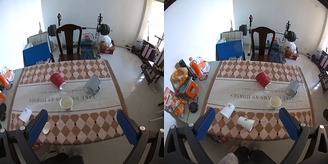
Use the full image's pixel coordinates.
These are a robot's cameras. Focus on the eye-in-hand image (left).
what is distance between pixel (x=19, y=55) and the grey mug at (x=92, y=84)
1214 mm
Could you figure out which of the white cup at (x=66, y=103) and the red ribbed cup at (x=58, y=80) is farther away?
the red ribbed cup
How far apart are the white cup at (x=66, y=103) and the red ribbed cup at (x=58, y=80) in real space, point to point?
184 mm
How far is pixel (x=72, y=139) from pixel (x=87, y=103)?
255 mm
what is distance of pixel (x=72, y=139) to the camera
389 mm
